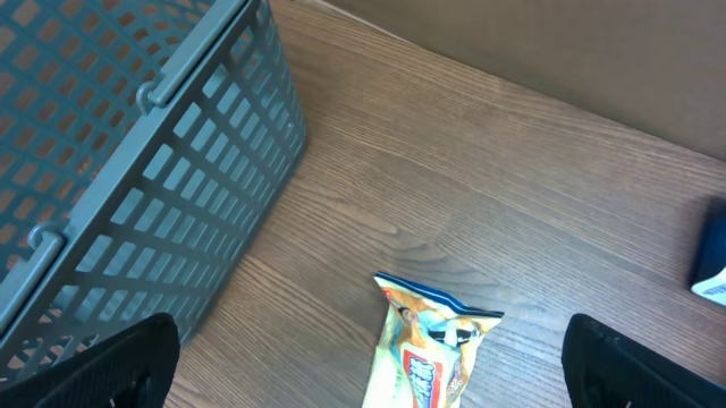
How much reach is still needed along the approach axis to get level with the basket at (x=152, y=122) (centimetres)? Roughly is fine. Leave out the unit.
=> 15
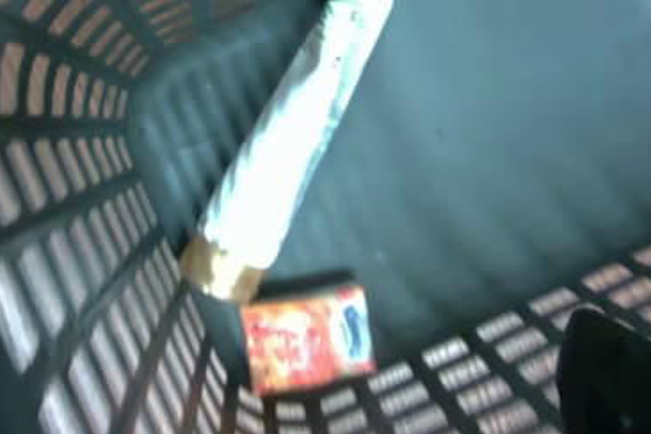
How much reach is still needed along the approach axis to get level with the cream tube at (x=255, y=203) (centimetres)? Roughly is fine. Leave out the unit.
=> 19
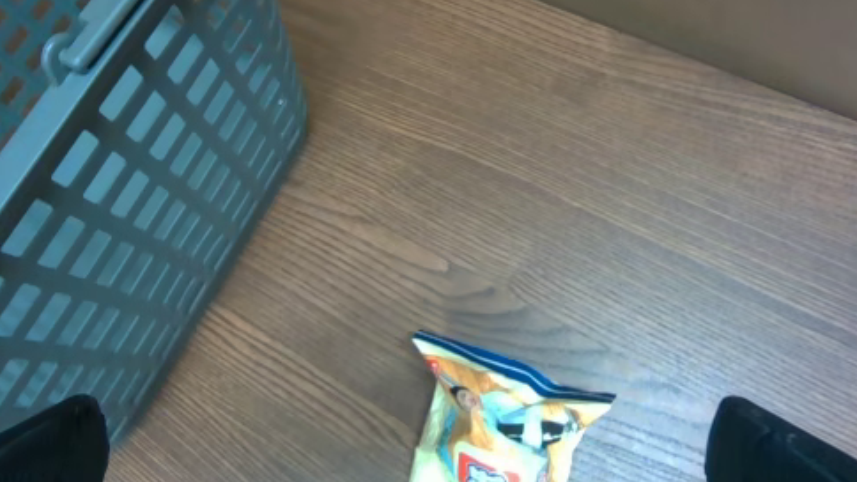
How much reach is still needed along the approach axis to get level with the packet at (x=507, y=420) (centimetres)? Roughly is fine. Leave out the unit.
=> 19
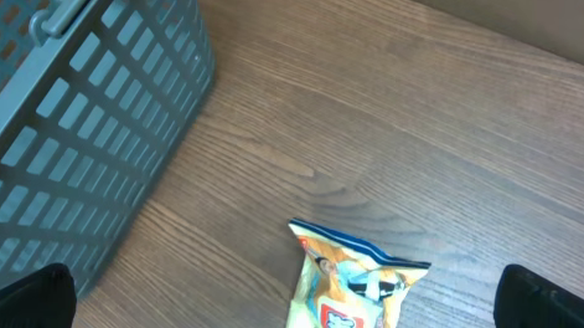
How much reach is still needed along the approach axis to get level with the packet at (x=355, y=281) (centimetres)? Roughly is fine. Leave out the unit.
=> 19
